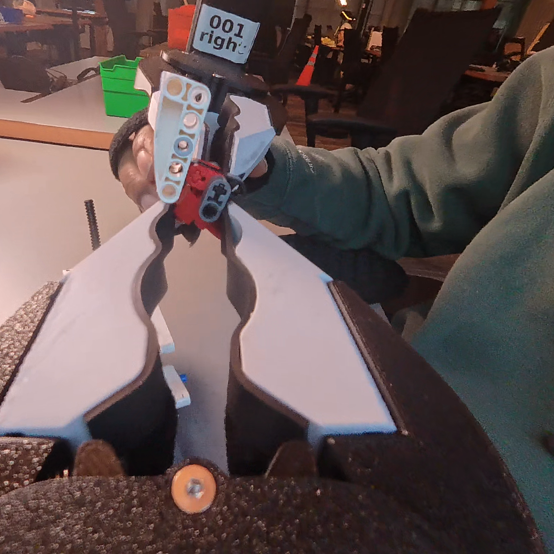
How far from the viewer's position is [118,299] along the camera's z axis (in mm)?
85

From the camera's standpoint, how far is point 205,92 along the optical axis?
0.109 metres

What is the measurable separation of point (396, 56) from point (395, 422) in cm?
160.5

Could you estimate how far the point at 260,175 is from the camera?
24.3 cm

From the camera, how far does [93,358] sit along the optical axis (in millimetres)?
71

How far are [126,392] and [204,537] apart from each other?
0.027 m

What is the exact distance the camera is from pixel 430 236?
435 mm

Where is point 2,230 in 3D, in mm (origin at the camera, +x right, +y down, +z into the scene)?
(-319, -53, 394)

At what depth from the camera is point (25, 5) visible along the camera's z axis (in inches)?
120.03

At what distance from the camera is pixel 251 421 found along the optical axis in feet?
0.252

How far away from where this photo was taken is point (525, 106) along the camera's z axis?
36.2 centimetres

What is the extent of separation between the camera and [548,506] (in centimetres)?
24.3

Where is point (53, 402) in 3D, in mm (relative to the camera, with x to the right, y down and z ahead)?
(-39, 22, 63)

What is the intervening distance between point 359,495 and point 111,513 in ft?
0.108

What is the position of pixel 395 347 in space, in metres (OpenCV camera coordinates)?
(0.023, 0.014, 0.086)

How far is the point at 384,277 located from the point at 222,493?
0.406m

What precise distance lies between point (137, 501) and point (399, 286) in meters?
0.420
